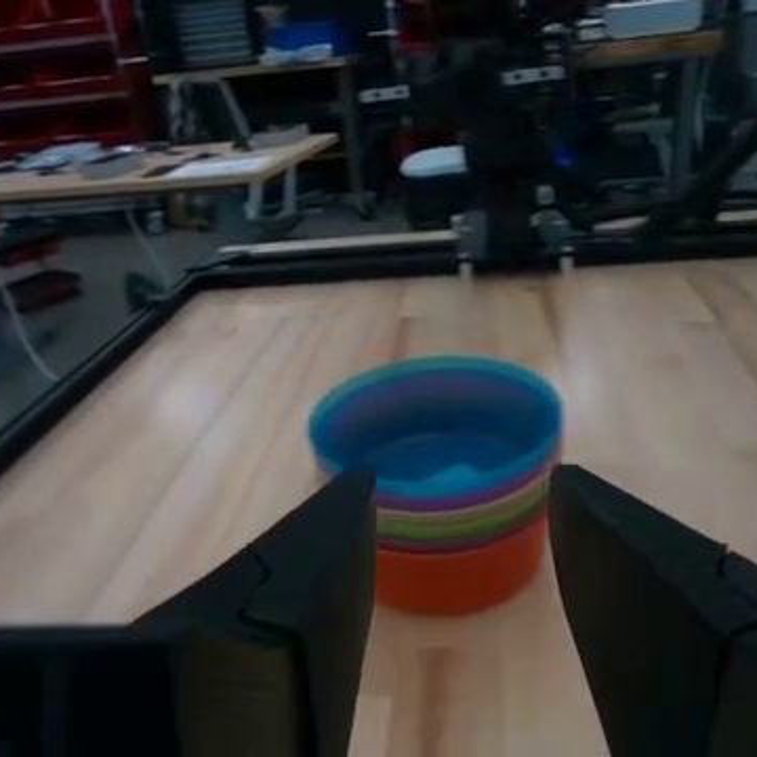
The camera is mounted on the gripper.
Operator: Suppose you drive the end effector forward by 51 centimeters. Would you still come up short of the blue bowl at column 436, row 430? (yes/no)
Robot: no
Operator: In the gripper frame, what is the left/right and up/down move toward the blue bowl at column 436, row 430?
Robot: 0.1 centimeters right, 9.6 centimeters down
